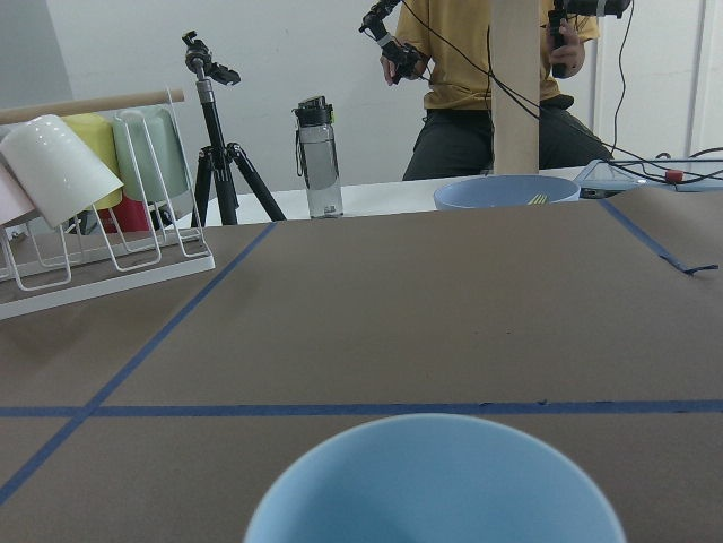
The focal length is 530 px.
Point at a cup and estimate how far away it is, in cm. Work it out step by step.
Location: (61, 174)
Edge pixels: (30, 121), (87, 207)
Size in the image = sqrt((87 - 30)**2 + (207 - 121)**2) = 103 px
True size ~ 8.8 cm
Depth = focal length * true size / size in the image = 530 * 8.8 / 103 = 45.3 cm
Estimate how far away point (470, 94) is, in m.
1.51
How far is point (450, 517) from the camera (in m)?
0.14
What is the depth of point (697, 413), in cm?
26.0
